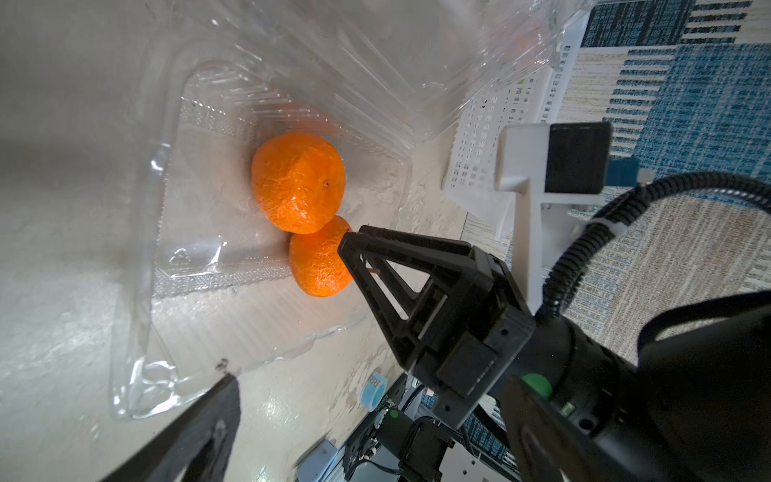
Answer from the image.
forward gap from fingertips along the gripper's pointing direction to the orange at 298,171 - 76 millimetres
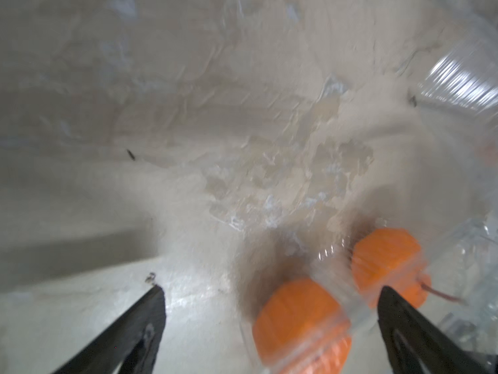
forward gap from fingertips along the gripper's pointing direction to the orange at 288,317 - 17 millimetres
